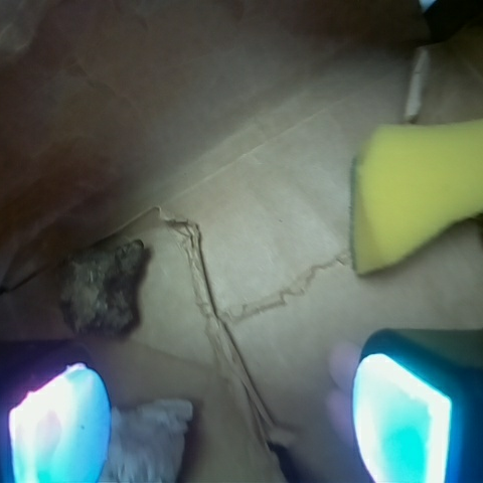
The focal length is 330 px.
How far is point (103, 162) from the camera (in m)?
0.144
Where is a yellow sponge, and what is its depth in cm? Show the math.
Location: (424, 178)
Endpoints: (399, 126), (451, 224)
Apparent span = sqrt((451 - 399)^2 + (224 - 126)^2) = 111 px
Physical span: about 3.4 cm
Distance = focal length * physical span / apparent span = 330 * 3.4 / 111 = 10.1 cm
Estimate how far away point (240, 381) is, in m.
0.127
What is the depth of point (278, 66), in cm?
14.3
